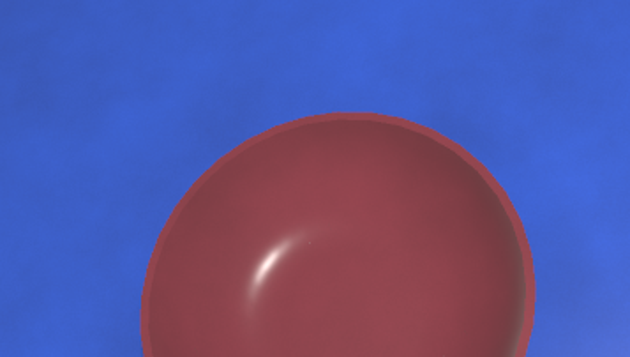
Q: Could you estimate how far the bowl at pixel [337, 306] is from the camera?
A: Somewhere near 12.7 in.
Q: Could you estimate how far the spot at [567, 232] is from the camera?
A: Somewhere near 12.5 in.
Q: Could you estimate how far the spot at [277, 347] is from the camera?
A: Somewhere near 12.7 in.
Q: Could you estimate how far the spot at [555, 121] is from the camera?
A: Somewhere near 13.3 in.
